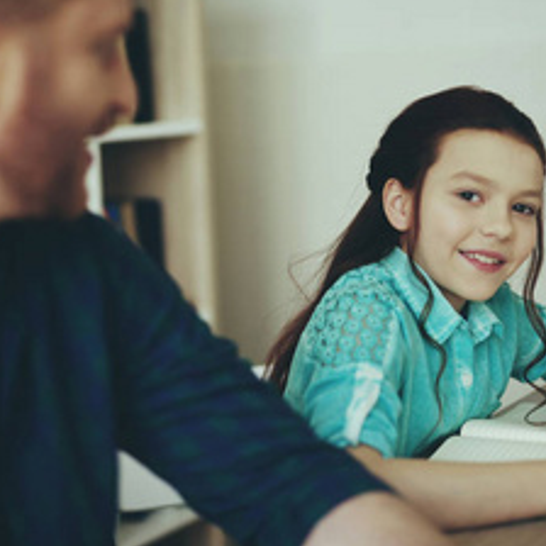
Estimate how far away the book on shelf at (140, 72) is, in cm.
268.4
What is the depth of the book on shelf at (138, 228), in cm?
277.3
